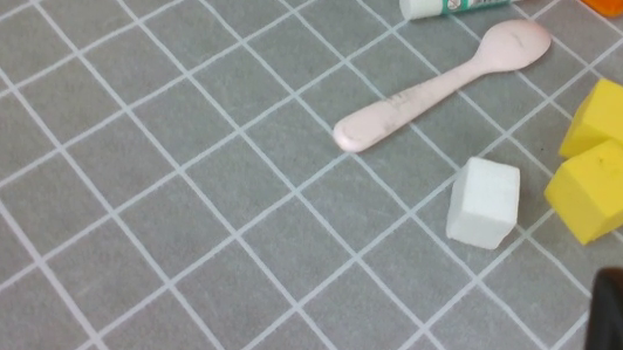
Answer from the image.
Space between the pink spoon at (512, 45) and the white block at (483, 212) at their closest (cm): 5 cm
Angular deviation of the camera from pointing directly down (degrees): 28°
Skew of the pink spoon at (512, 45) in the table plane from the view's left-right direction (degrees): 31°
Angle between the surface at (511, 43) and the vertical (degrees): 83°
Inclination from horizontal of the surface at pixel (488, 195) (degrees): 1°
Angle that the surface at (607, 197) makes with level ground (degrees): 4°
